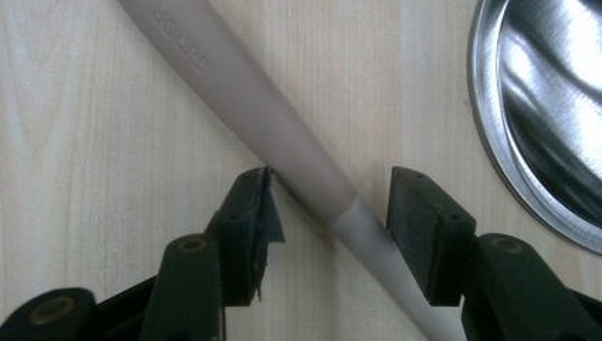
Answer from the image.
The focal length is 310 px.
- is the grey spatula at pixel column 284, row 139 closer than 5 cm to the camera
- No
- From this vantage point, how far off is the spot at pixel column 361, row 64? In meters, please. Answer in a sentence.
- The camera is separated from the spot at pixel column 361, row 64 by 0.117 m.
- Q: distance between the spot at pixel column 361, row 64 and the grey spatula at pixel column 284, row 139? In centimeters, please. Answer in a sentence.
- The vector from the spot at pixel column 361, row 64 to the grey spatula at pixel column 284, row 139 has a length of 5.1 cm.
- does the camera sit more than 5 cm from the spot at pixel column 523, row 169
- Yes
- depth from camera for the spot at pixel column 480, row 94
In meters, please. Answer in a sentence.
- In camera coordinates, the spot at pixel column 480, row 94 has a depth of 0.116 m.
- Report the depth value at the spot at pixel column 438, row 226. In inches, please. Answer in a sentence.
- The spot at pixel column 438, row 226 appears at a camera distance of 2.8 in.
